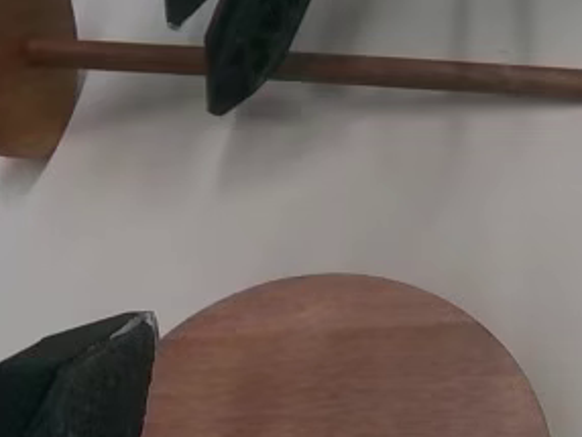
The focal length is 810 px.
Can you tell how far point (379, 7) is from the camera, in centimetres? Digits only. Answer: 38.2
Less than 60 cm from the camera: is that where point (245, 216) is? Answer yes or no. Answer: Yes
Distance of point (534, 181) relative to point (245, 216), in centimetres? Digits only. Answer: 10.9
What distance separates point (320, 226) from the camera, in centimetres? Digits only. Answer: 30.0
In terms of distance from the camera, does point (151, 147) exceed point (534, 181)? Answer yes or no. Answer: Yes
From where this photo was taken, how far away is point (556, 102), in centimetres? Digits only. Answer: 31.5
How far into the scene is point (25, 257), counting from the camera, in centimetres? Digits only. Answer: 32.7
